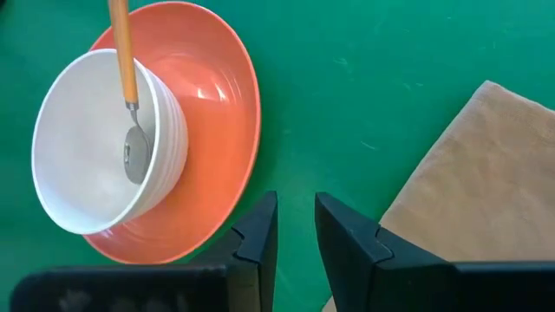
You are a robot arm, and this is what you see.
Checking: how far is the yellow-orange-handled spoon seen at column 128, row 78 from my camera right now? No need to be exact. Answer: 214 millimetres
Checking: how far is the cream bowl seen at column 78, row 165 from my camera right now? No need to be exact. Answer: 263 millimetres
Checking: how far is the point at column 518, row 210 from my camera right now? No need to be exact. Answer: 167 millimetres
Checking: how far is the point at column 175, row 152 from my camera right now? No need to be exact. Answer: 219 millimetres
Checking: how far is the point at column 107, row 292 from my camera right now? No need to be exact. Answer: 35 millimetres
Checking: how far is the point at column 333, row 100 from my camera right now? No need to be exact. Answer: 228 millimetres
